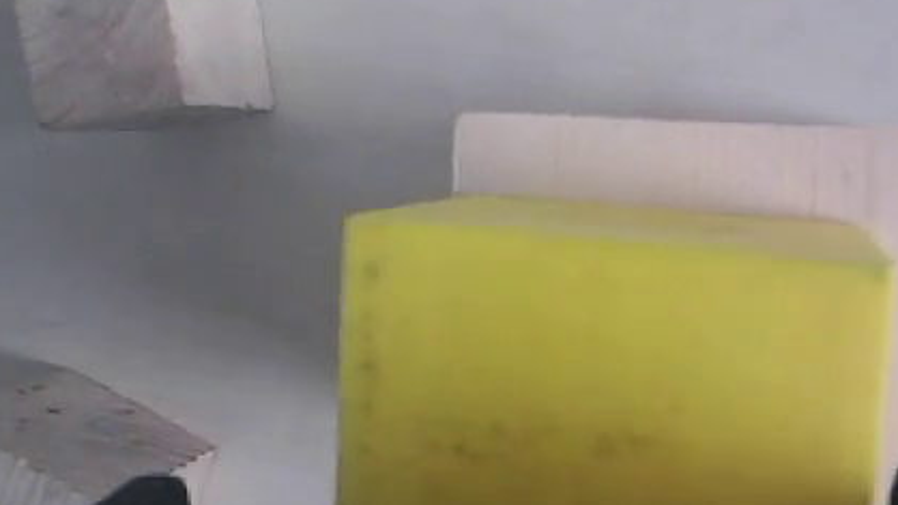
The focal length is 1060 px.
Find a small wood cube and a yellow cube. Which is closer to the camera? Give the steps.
Small wood cube: at (140, 26), depth ≈ 23.6 cm
Yellow cube: at (613, 411), depth ≈ 11.5 cm
Compare the depths: 11.5 < 23.6
Answer: yellow cube
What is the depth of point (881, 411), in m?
0.108
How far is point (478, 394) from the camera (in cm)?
11.8
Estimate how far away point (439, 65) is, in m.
0.260
